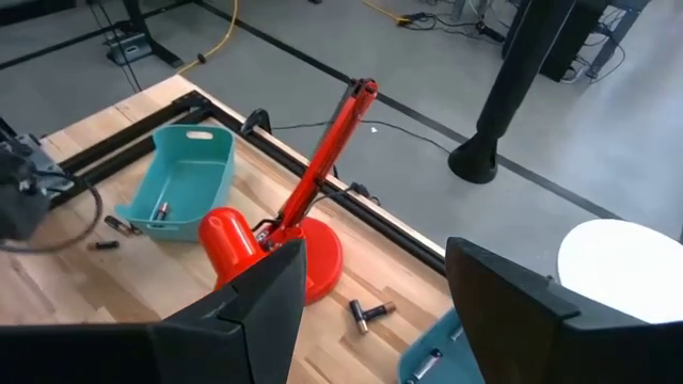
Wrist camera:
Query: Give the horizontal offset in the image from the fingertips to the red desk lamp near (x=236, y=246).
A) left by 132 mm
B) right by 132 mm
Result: A) left by 132 mm
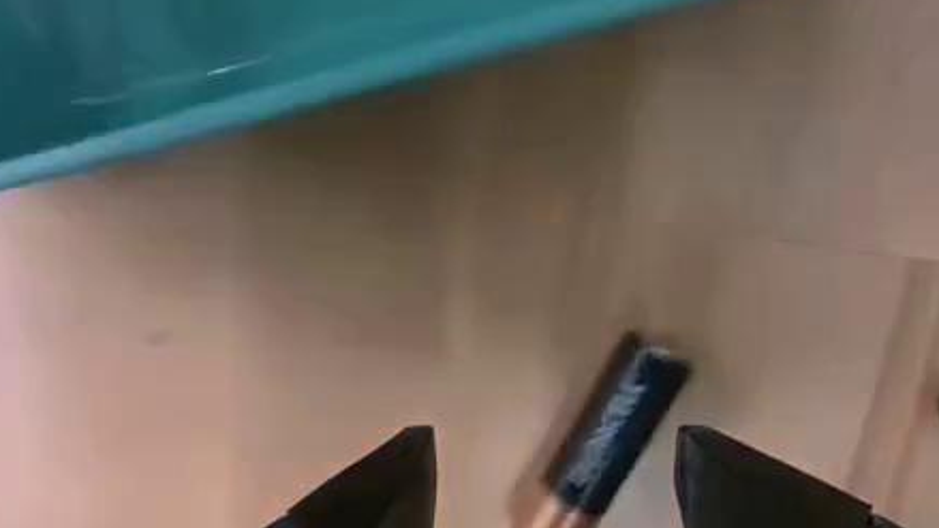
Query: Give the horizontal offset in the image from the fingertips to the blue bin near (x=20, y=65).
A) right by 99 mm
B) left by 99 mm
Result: B) left by 99 mm
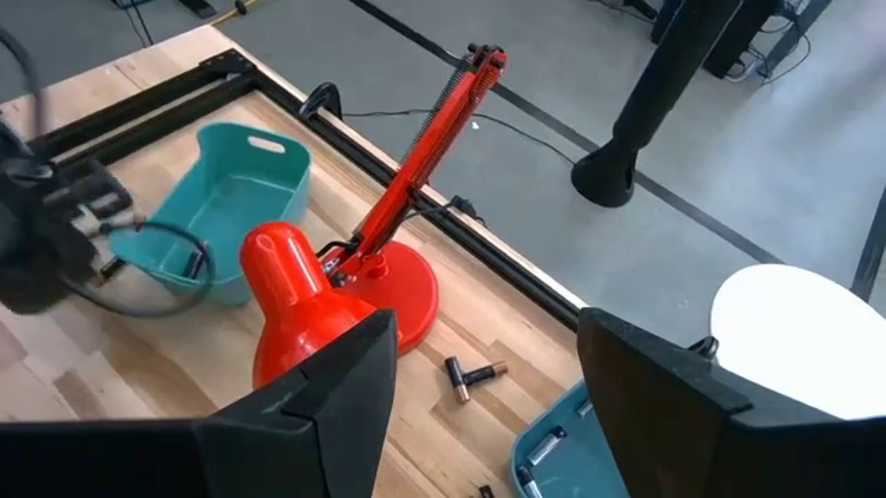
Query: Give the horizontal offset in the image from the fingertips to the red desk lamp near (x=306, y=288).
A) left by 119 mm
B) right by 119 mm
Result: A) left by 119 mm
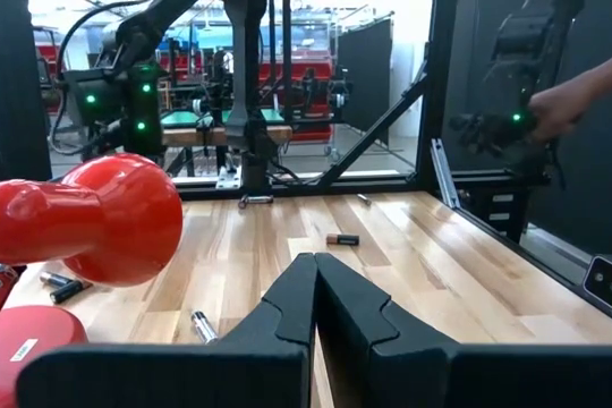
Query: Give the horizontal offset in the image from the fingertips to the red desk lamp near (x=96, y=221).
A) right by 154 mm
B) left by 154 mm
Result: B) left by 154 mm
